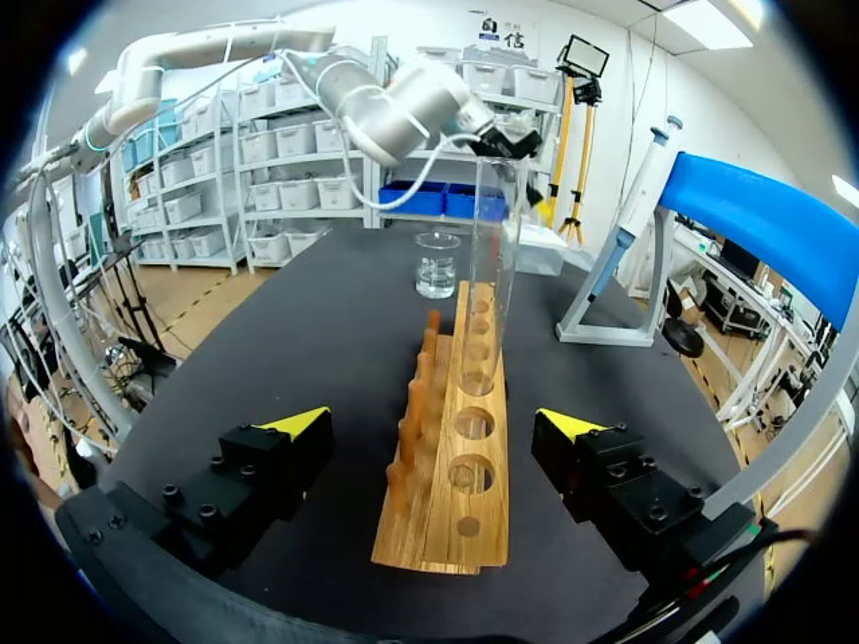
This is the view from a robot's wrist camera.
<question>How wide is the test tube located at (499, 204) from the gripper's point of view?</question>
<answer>about 19 millimetres</answer>
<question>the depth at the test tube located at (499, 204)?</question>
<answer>about 105 millimetres</answer>
